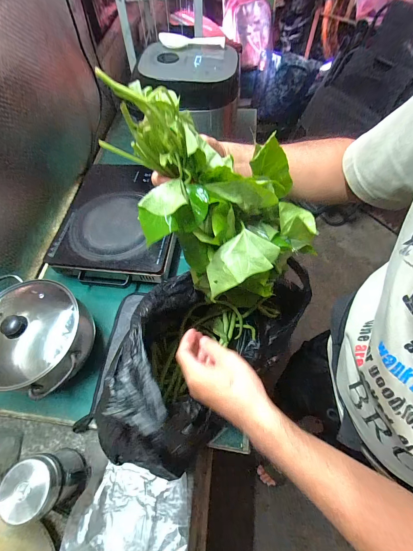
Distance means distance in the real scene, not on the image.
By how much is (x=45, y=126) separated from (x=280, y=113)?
65.65 inches

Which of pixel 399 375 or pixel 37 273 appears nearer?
pixel 399 375

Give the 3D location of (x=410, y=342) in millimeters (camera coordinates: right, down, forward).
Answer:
(200, 67, 256)

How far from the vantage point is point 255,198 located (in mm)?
306

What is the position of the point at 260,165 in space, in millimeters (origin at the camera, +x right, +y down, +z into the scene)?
(68, -143, 338)

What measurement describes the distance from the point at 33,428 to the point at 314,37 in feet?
8.045

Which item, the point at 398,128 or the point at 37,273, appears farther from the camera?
the point at 37,273

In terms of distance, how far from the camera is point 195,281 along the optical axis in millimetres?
393

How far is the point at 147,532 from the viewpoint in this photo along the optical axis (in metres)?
0.429

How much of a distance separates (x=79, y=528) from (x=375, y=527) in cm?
47.9

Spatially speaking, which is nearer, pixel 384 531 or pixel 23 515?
pixel 384 531

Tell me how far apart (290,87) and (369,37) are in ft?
1.508

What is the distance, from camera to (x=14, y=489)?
1.172 ft

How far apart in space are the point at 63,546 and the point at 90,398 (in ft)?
0.750

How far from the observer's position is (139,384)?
9.05 inches

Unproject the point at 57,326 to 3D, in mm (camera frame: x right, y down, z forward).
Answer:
(-369, 125, 596)

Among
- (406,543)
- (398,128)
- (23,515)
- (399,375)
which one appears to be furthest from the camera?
(23,515)

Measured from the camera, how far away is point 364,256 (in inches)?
67.99

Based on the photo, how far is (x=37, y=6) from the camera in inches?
27.41

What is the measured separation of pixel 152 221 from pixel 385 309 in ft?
0.888

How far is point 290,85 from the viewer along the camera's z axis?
179.5cm

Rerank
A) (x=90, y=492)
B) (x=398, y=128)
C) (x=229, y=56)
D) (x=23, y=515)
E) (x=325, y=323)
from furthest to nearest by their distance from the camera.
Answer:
(x=325, y=323) > (x=229, y=56) > (x=90, y=492) > (x=23, y=515) > (x=398, y=128)

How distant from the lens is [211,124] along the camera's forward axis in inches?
32.12
